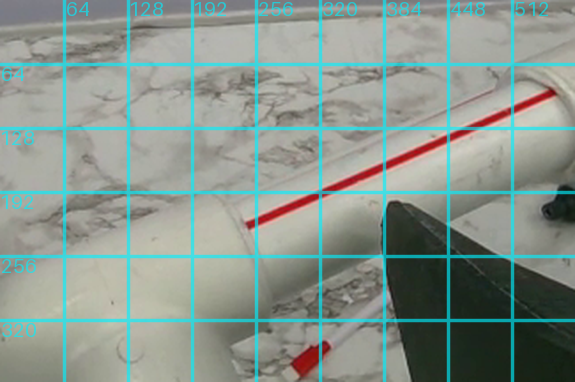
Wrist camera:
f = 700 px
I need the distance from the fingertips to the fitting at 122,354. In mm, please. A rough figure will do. ~31 millimetres.
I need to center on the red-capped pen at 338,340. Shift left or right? Right.
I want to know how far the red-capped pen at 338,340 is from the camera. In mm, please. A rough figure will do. ~526 millimetres.
